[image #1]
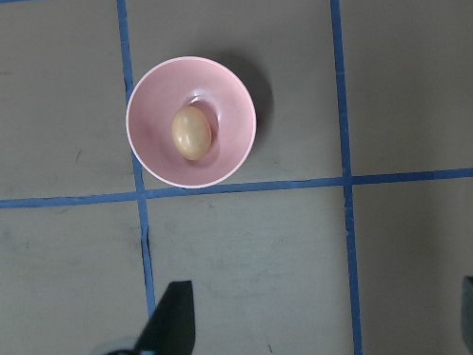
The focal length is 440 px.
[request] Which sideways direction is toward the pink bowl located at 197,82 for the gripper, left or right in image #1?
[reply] left
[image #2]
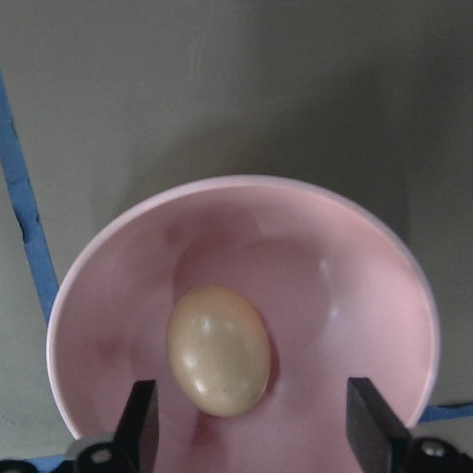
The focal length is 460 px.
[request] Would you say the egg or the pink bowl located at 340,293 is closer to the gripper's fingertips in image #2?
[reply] egg
